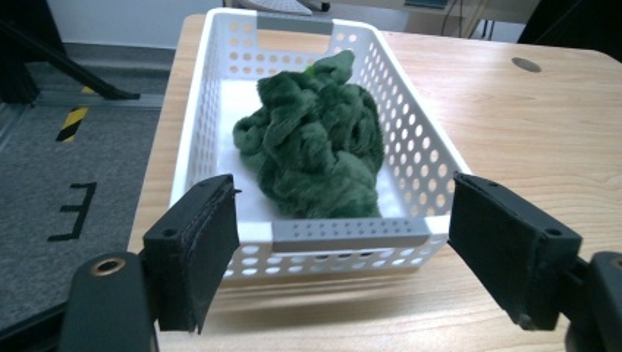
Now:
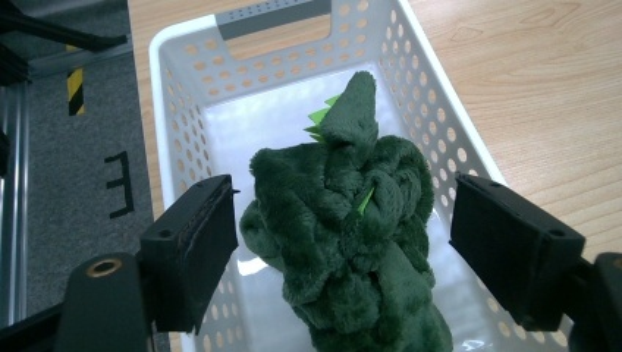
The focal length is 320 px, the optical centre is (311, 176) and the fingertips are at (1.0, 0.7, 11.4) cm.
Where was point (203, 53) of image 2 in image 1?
[240, 32]
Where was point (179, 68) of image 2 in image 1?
[220, 38]
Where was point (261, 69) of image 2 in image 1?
[273, 62]
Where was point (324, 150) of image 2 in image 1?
[313, 74]
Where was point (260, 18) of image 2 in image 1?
[285, 21]
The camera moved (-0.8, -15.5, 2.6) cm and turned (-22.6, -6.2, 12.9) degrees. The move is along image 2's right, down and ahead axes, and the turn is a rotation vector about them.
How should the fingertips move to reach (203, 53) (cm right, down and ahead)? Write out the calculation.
Match in image 1: (240, 32)
Lens distortion: small
Corrected for the turn = (240, 32) rotated by (22.6, 6.2, -12.9) degrees = (204, -131)
Parallax in y = -131 - 53 = -184 px
Pixels from centre = -131 - 176 = -307 px
Depth = (focal length * move down - pixels from centre * move ahead) / parallax = (320 * (-15.5) - (-307) * 2.6) / (-184) = (-4960 - (-798.2)) / (-184) = -4161.8 / (-184) = 22.6 cm
Right of the camera = (x - centre x) * depth / focal length = (203 - 311) * 22.6 / 320 = -7.6 cm
Down from the camera = (y - centre y) * depth / focal length = (53 - 176) * 22.6 / 320 = -8.7 cm
From the fingertips = (right, down, depth) - fingertips = (-7.6, -8.7, 22.6) - (1.0, 0.7, 11.4) = (-8.6, -9.4, 11.2) cm
Between the fingers? no
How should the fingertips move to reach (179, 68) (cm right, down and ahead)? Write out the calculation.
Match in image 1: (220, 38)
Lens distortion: small
Corrected for the turn = (220, 38) rotated by (22.6, 6.2, -12.9) degrees = (184, -113)
Parallax in y = -113 - 68 = -181 px
Pixels from centre = -113 - 176 = -289 px
Depth = (focal length * move down - pixels from centre * move ahead) / parallax = (320 * (-15.5) - (-289) * 2.6) / (-181) = (-4960 - (-751.4)) / (-181) = -4208.6 / (-181) = 23.3 cm
Right of the camera = (x - centre x) * depth / focal length = (179 - 311) * 23.3 / 320 = -9.6 cm
Down from the camera = (y - centre y) * depth / focal length = (68 - 176) * 23.3 / 320 = -7.9 cm
From the fingertips = (right, down, depth) - fingertips = (-9.6, -7.9, 23.3) - (1.0, 0.7, 11.4) = (-10.6, -8.6, 11.9) cm
Between the fingers? no
